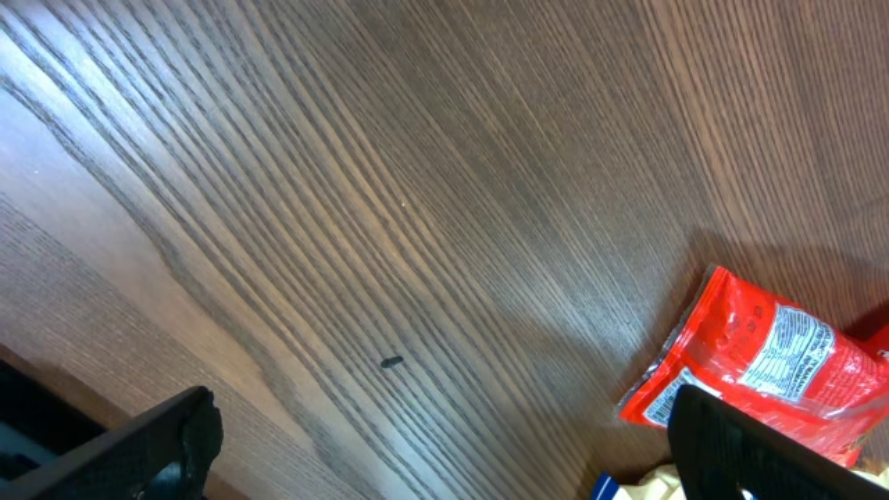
What is the fingertip distance to the orange pack at (752, 347)? [cm] No need to be exact. Write numbers in words.
Twenty-two centimetres
